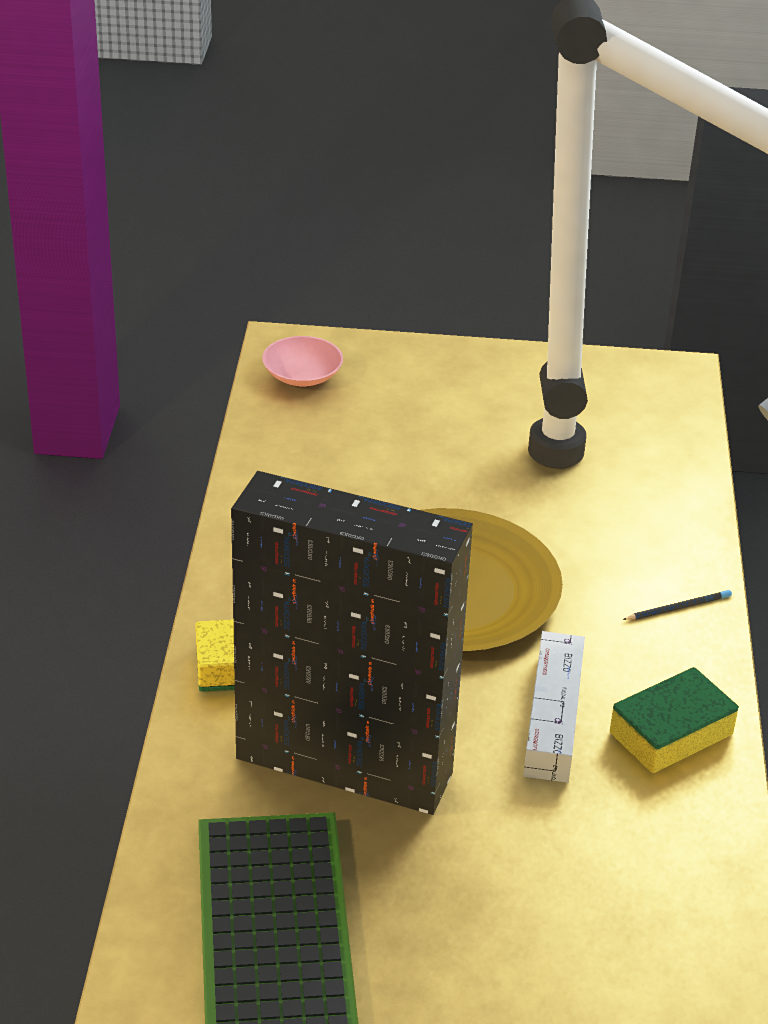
**Find the distance between the sponge at (673, 719) and the camera.**
1.88 m.

**Estimate the real-world distance between the box at (554, 707) and the bowl at (302, 360).**
0.72 m.

**How much more depth does the bowl at (302, 360) have than the box at (554, 707)?**
0.54 m.

**How far is the point at (762, 663) from the sponge at (673, 719)?**
1.28 m.

**Camera-wise, the point at (433, 649) or the point at (155, 651), which is closer?**
The point at (433, 649).

**What's the camera's distance to the point at (248, 569)?**
1.71 m.

